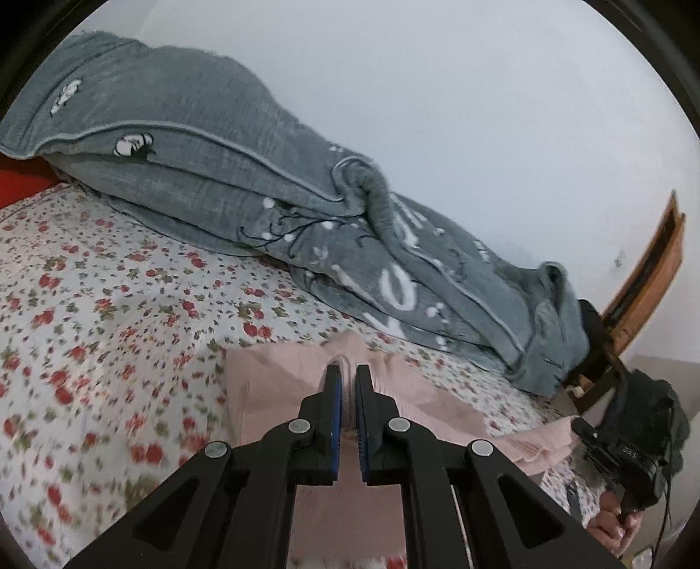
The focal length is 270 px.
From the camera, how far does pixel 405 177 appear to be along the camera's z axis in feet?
2.244

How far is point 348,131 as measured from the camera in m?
0.599

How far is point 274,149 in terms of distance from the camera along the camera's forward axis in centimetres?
36.6

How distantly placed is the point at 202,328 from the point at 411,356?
1.207 ft

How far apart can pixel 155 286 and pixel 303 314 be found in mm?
232

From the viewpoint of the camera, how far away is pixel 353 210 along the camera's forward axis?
0.458 m

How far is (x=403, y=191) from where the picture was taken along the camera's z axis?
707mm

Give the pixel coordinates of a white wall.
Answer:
(481, 88)

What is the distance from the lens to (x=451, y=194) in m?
0.716

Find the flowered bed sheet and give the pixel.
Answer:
(110, 307)

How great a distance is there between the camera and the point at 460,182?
695mm

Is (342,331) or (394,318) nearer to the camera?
(342,331)

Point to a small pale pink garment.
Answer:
(280, 372)

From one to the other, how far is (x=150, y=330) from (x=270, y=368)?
14.6cm

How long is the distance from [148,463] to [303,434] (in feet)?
0.616

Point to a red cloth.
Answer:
(18,180)

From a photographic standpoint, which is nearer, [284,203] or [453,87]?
[284,203]

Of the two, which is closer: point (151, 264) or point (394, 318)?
point (151, 264)

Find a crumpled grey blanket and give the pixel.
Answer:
[263,193]

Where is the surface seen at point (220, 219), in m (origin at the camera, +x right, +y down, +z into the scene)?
(-0.189, -0.129, 0.365)

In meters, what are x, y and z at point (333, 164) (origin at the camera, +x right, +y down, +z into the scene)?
(-0.023, -0.259, 0.453)

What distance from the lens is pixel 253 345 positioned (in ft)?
1.058
